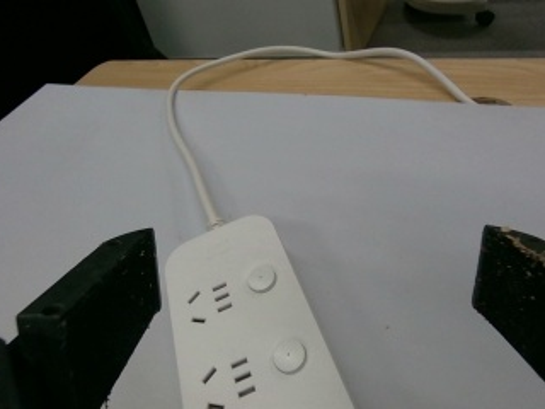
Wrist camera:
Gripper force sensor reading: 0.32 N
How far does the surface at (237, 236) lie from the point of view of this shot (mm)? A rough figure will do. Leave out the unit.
206
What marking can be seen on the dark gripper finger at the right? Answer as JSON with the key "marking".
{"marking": "worn brownish patches"}
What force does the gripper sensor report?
The gripper force sensor reports 0.32 N.
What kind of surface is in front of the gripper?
A white tabletop with a wooden edge
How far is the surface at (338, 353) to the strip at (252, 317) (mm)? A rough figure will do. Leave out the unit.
49
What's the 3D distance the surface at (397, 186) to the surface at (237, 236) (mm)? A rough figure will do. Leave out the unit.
112
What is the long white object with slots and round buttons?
A power strip
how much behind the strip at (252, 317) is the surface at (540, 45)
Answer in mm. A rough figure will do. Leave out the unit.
1134
